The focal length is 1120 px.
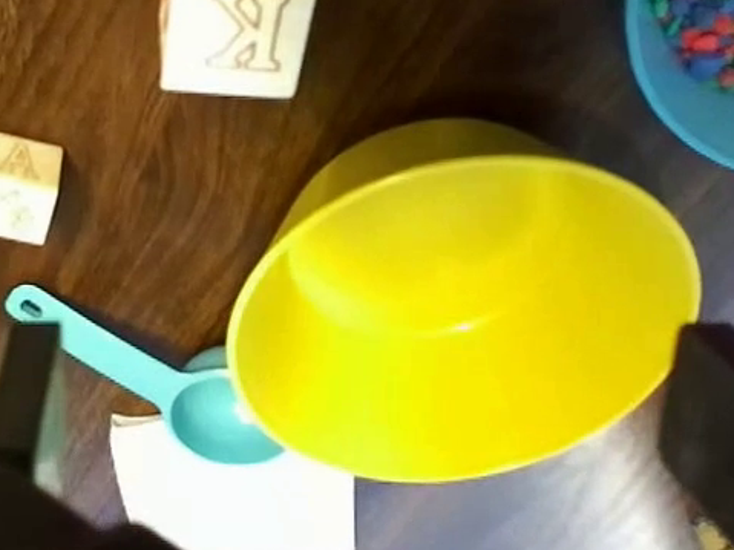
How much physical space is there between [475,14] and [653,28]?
67mm

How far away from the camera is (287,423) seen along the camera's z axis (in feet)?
1.54

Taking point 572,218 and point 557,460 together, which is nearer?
point 572,218

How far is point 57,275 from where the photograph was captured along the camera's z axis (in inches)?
18.79

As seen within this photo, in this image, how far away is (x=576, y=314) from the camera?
0.49 metres

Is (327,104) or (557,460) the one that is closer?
(327,104)

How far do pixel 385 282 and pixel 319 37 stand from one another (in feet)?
0.40

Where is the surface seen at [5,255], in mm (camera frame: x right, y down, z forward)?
(-154, -8, 464)

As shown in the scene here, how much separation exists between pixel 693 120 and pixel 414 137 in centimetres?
9.2

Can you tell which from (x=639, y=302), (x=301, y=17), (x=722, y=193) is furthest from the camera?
(x=722, y=193)

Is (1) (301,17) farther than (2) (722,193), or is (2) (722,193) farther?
(2) (722,193)

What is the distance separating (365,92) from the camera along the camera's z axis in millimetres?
436

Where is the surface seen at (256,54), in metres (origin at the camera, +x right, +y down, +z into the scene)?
(-0.024, -0.048, 0.242)

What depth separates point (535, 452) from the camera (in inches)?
19.61

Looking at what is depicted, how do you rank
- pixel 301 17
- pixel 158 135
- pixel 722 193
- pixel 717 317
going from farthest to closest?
pixel 717 317 > pixel 722 193 > pixel 158 135 > pixel 301 17

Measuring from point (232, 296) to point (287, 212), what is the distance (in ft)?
0.18

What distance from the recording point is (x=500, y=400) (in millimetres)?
507

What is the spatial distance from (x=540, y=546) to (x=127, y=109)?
0.39 metres

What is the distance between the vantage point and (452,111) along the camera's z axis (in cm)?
44.9

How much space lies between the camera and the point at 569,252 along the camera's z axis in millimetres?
477

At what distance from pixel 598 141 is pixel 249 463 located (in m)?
0.21

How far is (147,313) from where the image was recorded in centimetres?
50.2

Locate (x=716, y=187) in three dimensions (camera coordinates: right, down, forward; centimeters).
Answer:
(14.0, -3.7, 49.9)
